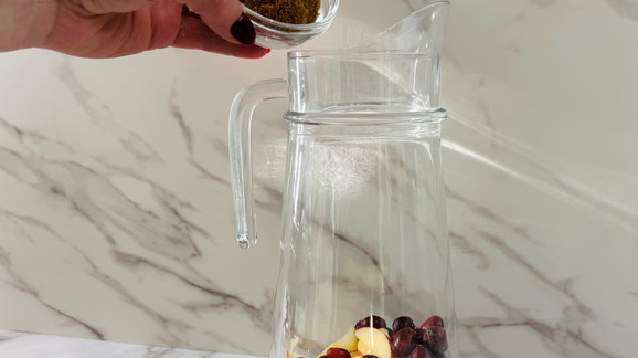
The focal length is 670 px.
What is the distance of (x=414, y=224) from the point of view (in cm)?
57

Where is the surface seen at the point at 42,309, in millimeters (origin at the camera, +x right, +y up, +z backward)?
(-377, -179, -924)

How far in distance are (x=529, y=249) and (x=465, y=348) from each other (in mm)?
141

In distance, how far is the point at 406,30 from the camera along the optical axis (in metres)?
0.60

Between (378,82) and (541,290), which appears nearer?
(378,82)

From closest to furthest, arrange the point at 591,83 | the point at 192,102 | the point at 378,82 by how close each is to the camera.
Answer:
the point at 378,82 < the point at 591,83 < the point at 192,102

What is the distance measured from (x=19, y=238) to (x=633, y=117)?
77 cm

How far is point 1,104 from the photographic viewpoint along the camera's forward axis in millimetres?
886

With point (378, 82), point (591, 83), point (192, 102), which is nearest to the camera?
point (378, 82)

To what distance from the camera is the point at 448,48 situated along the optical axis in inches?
27.7

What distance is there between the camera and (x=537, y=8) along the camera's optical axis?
0.67 m

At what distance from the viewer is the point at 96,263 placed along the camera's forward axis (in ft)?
2.90

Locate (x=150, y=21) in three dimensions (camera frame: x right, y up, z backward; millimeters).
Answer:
(-168, 157, -682)

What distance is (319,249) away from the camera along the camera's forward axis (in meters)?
0.58

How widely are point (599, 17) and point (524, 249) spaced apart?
250 millimetres

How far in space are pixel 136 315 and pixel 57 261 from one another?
5.1 inches

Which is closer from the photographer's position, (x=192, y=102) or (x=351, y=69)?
(x=351, y=69)

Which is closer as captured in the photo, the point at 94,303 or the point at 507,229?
the point at 507,229

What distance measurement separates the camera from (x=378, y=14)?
2.36 ft

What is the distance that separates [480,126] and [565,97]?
9 cm

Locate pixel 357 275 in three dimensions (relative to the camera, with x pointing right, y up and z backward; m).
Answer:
(0.03, -0.08, -0.56)

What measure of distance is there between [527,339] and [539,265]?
0.29ft

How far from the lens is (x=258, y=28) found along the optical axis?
600 mm
